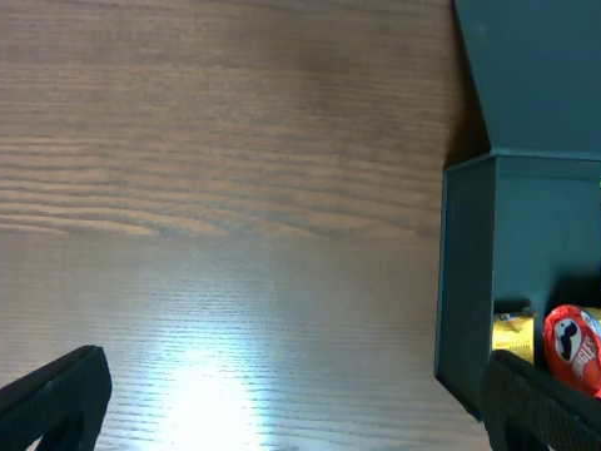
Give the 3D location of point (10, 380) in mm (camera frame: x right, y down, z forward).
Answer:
(-244, 130, 334)

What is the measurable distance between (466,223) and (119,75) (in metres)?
0.305

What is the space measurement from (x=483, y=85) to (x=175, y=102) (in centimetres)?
24.2

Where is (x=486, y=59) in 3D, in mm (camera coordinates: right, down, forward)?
(141, -126, 310)

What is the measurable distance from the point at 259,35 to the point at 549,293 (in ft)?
1.096

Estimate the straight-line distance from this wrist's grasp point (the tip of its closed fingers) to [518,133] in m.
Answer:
0.255

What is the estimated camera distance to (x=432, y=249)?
13.88 inches

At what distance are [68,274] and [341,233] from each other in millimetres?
233

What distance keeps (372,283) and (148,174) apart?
0.211 meters

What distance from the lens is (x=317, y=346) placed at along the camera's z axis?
0.348 m

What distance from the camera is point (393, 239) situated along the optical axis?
351mm

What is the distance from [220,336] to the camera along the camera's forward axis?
13.52 inches

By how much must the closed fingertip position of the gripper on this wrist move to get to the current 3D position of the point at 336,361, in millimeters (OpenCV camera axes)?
(33, 83, 254)

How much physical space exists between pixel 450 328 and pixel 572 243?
13.7 cm

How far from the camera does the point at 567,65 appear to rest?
31.4 cm

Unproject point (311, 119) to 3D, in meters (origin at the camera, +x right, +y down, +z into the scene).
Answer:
(0.009, -0.090, 0.347)

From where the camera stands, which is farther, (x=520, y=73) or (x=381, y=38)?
(x=381, y=38)

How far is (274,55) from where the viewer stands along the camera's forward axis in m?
0.345

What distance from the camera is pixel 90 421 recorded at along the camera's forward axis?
8.8cm

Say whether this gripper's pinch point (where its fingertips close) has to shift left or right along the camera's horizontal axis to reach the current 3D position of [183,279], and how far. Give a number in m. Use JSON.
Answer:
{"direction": "left", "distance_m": 0.096}

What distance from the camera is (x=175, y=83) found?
13.42 inches

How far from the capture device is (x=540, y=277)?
355mm

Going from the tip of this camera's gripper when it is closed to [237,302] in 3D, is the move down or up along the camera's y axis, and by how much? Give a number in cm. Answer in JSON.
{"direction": "down", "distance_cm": 3.1}

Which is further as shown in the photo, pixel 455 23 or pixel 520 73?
pixel 455 23
